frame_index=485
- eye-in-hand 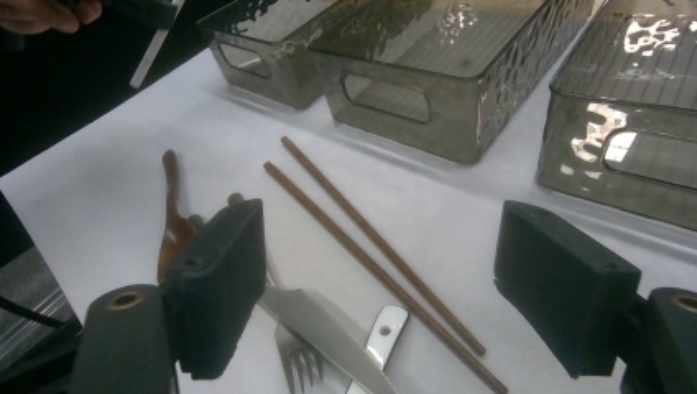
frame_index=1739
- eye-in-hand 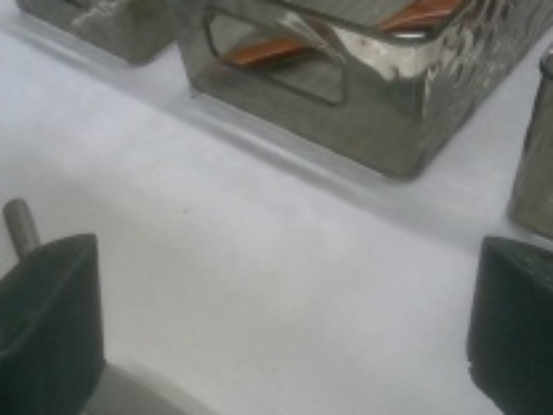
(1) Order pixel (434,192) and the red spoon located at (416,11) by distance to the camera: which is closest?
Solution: Pixel (434,192)
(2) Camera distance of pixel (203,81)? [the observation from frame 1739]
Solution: 326 mm
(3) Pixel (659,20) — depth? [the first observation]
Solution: 337 mm
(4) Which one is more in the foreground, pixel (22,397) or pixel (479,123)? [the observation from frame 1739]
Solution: Pixel (22,397)
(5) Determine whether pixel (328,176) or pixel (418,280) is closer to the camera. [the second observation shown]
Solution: Pixel (418,280)
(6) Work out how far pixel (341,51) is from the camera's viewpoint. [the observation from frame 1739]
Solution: 242 mm
